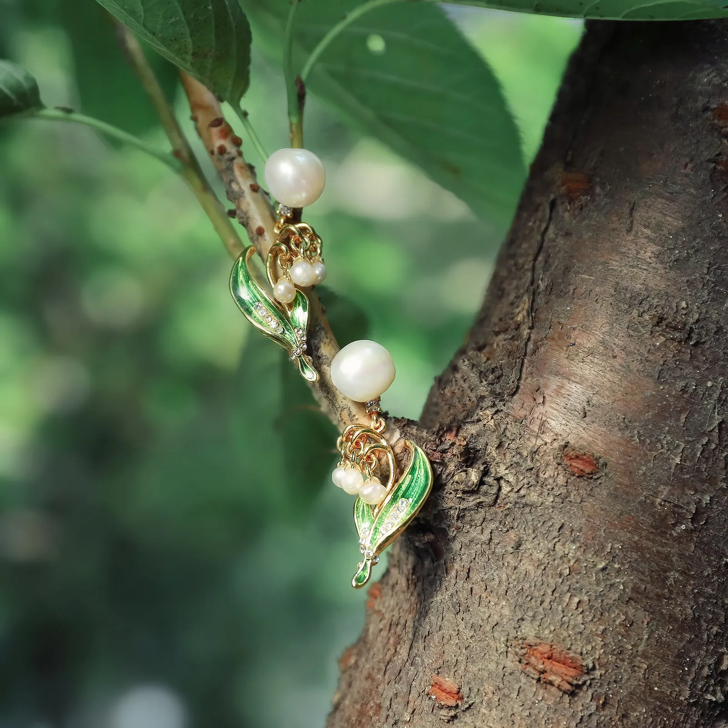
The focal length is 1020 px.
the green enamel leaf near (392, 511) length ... 23 millimetres
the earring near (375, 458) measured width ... 14 millimetres
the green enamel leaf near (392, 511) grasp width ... 9 millimetres
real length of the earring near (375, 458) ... 38 millimetres
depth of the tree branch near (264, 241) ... 174 millimetres
